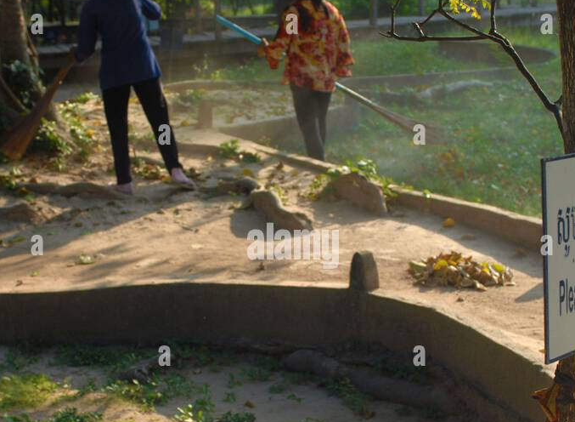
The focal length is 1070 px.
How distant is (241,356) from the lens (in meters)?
7.38

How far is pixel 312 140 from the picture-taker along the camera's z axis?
39.0ft

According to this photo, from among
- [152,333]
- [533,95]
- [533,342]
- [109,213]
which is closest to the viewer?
[533,342]

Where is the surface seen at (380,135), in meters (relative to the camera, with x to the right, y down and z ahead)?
(1.33, -1.06, 15.29)

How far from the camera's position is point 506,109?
17.1 metres

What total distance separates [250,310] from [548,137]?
865cm

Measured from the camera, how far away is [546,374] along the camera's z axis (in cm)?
546

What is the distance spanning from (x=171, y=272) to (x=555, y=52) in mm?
16675

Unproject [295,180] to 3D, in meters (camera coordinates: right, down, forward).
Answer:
(0.08, -0.30, 10.66)

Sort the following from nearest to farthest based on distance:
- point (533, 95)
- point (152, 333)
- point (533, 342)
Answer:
point (533, 342) < point (152, 333) < point (533, 95)

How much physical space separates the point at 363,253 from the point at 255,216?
2.52 meters

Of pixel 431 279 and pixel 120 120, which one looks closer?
pixel 431 279

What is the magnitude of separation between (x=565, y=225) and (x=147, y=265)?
5639 millimetres

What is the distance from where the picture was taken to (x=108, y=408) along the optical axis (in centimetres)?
638

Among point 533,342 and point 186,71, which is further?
point 186,71

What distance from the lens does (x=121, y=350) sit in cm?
745

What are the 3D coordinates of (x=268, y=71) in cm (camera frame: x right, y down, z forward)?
(-35, -256, 2008)

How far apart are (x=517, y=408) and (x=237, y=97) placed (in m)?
11.2

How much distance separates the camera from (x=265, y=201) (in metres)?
9.42

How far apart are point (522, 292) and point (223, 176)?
401 cm

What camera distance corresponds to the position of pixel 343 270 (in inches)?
310

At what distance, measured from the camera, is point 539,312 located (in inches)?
276
